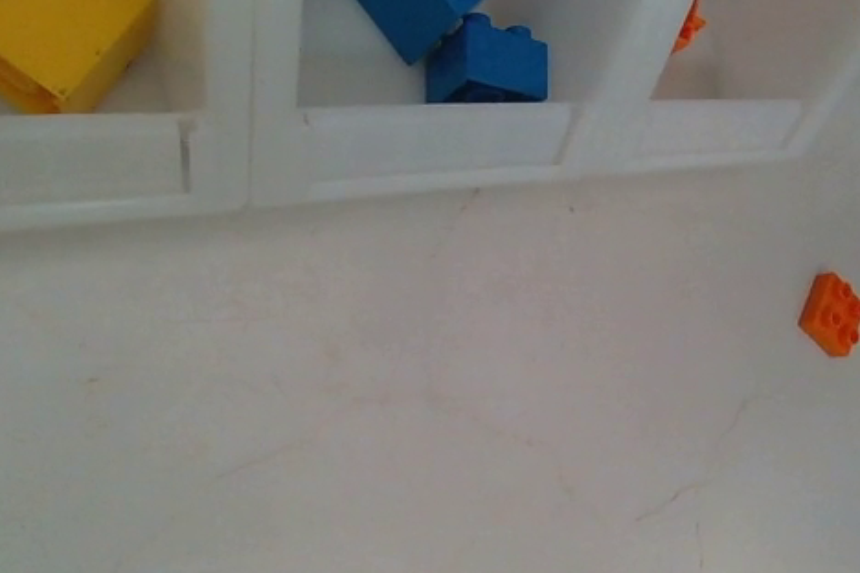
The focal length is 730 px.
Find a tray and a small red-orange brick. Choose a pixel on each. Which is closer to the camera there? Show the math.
Tray: pixel (438, 147), depth ≈ 21.7 cm
Small red-orange brick: pixel (835, 314), depth ≈ 35.7 cm
Compare the depths: 21.7 < 35.7
Answer: tray
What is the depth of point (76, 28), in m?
0.174
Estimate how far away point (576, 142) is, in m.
0.241
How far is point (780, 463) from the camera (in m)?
0.351
